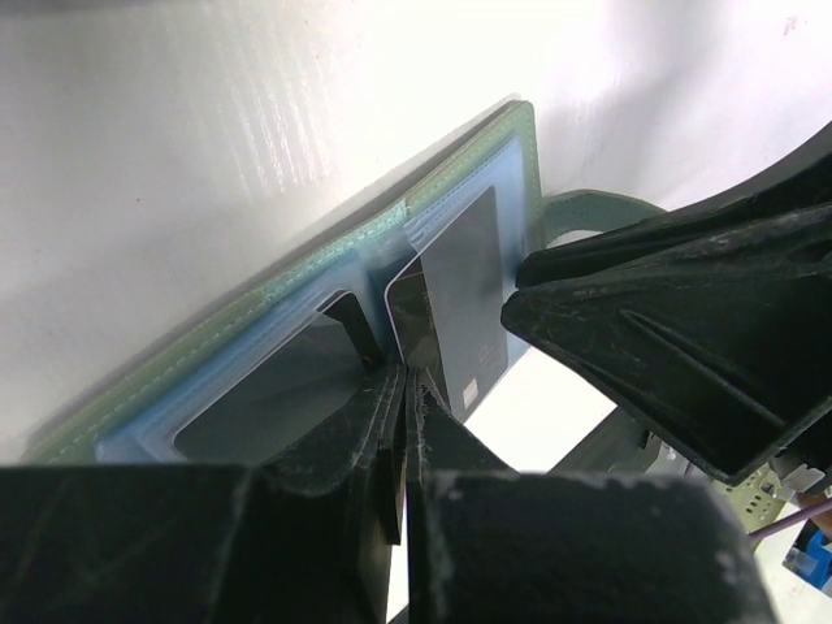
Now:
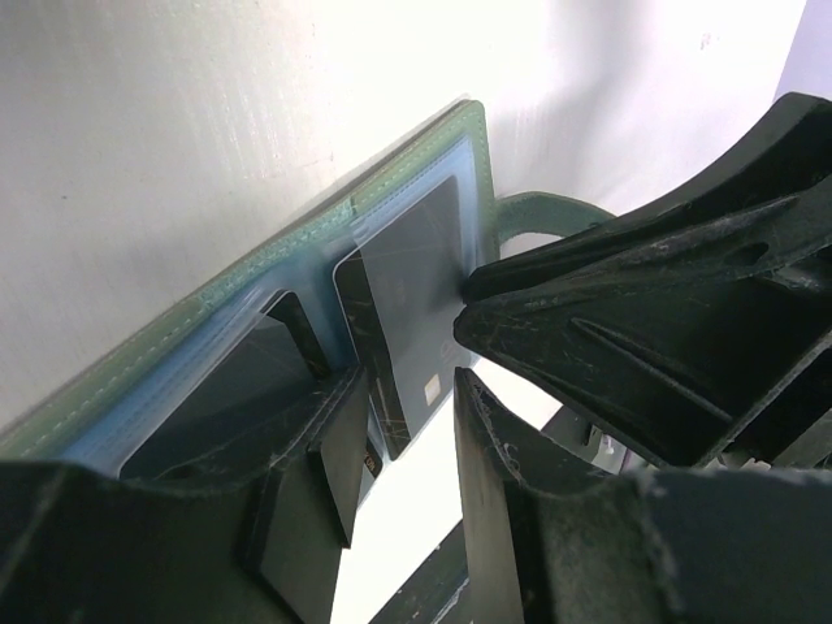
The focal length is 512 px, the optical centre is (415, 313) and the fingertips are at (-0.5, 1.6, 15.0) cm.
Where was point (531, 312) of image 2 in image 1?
[579, 301]
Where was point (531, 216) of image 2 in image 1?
[580, 214]
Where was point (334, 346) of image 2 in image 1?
[384, 344]
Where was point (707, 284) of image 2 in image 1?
[766, 280]
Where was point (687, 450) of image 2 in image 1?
[734, 454]
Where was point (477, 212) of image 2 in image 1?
[524, 211]
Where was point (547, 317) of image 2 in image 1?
[596, 307]
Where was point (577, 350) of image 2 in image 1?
[625, 343]
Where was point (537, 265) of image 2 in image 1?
[589, 254]
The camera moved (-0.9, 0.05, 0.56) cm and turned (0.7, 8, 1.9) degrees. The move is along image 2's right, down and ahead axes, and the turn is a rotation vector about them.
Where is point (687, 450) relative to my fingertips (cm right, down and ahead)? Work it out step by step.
In image 1: (734, 454)
Lens distortion: small
Without the rotation = (734, 454) rotated by (-0.7, -8, -1.9) degrees = (647, 442)
Parallax in x = 647 - 687 = -40 px
Pixels from centre = 647 - 415 = 232 px
Depth = (focal length × move right - pixels from centre × move ahead) / parallax = (512 × (-0.9) - 232 × 0.56) / (-40) = (-460.8 - 129.92) / (-40) = -590.72 / (-40) = 14.8 cm
Right of the camera = (x - centre x) × depth / focal length = (687 - 415) × 14.8 / 512 = 7.9 cm
Down from the camera = (y - centre y) × depth / focal length = (450 - 313) × 14.8 / 512 = 4.0 cm
Offset = (right, down, depth) - fingertips = (7.9, 4.0, 14.8) - (-0.5, 1.6, 15.0) = (8.4, 2.4, -0.2) cm
Between the fingers? no
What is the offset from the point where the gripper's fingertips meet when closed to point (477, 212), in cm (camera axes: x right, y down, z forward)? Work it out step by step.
In image 1: (524, 211)
Lens distortion: small
Without the rotation = (524, 211) rotated by (-0.7, -8, -1.9) degrees = (448, 217)
Parallax in x = 448 - 477 = -29 px
Pixels from centre = 448 - 415 = 33 px
Depth = (focal length × move right - pixels from centre × move ahead) / parallax = (512 × (-0.9) - 33 × 0.56) / (-29) = (-460.8 - 18.48) / (-29) = -479.28 / (-29) = 16.5 cm
Right of the camera = (x - centre x) × depth / focal length = (477 - 415) × 16.5 / 512 = 2.0 cm
Down from the camera = (y - centre y) × depth / focal length = (212 - 313) × 16.5 / 512 = -3.3 cm
Offset = (right, down, depth) - fingertips = (2.0, -3.3, 16.5) - (-0.5, 1.6, 15.0) = (2.5, -4.9, 1.5) cm
Between the fingers? no
